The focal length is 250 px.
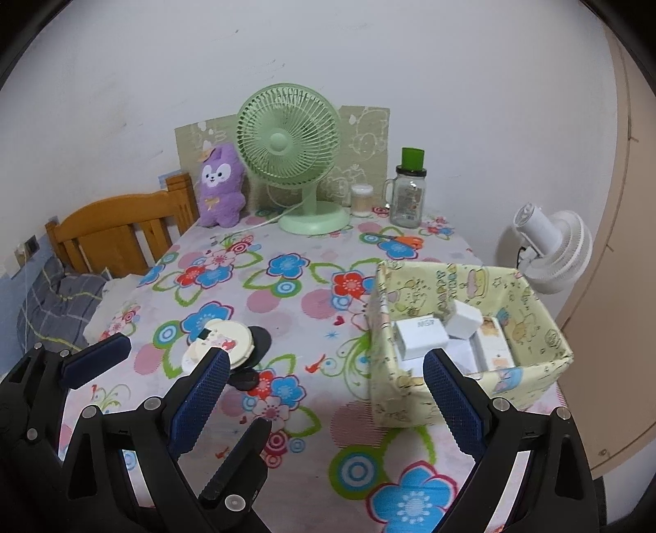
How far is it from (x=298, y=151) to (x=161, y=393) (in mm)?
432

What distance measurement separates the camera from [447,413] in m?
0.08

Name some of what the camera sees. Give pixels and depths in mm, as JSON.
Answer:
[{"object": "round compact", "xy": [223, 340], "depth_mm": 278}, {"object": "bin", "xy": [410, 393], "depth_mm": 154}, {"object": "desk", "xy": [311, 303], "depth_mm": 371}]

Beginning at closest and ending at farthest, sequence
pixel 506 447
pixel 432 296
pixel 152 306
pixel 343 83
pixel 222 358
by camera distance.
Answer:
pixel 506 447 → pixel 222 358 → pixel 432 296 → pixel 152 306 → pixel 343 83

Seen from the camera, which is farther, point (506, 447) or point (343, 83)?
point (343, 83)

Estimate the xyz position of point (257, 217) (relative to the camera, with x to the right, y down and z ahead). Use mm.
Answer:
(-185, -171, 650)

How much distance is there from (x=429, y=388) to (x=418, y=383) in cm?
5.8

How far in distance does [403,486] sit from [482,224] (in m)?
0.79

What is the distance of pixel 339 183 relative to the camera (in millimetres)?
652

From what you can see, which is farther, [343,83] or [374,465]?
[343,83]

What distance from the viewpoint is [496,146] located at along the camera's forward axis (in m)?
0.54

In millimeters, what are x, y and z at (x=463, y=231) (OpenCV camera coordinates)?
(442, -158, 719)

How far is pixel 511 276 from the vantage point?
0.862ft

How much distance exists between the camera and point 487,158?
571mm

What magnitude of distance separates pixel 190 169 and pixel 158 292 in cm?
41.8

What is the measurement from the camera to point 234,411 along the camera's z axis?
0.767 feet

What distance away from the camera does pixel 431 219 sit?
2.031 feet

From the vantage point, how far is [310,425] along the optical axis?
22.4cm
